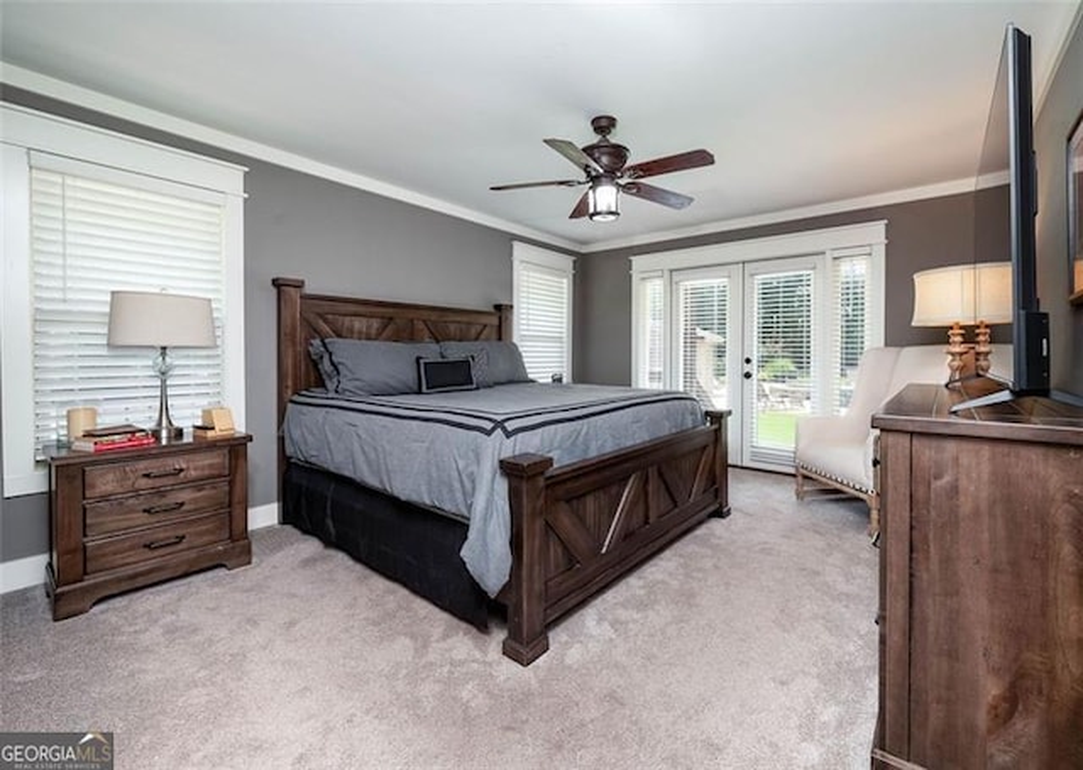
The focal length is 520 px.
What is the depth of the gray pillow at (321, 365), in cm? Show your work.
Endpoints: (313, 338), (335, 393)
Real span ≈ 37.9 cm
Apparent span = √((335 - 313)² + (393 - 338)²) = 59 px
Depth = focal length × real span / apparent span = 520 × 37.9 / 59 = 334.0 cm
